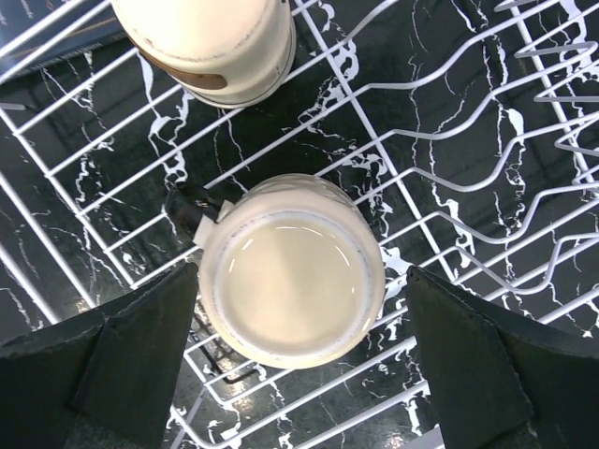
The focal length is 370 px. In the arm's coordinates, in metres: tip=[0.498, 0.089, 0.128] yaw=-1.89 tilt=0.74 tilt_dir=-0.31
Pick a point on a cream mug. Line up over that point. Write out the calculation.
Cream mug: at (292, 271)
Where the gripper would land: (299, 273)
Offset right in the picture ≈ -0.002 m
Offset up in the picture ≈ 0.000 m
Picture right, in the arm's axes = (cos(yaw), sin(yaw)) = (cos(-1.89), sin(-1.89)) = (-0.314, -0.949)
Picture up, in the arm's axes = (-sin(yaw), cos(yaw)) = (0.949, -0.314)
Move = offset right * picture right + offset up * picture up = -0.002 * (-0.314, -0.949) + 0.000 * (0.949, -0.314) = (0.001, 0.002) m
New position = tip + move = (0.498, 0.089) + (0.001, 0.002) = (0.499, 0.091) m
Distance to move = sqrt(0.001^2 + 0.002^2) = 0.002 m
Lined up to begin with (within 0.02 m)? 0.002 < 0.02, so yes
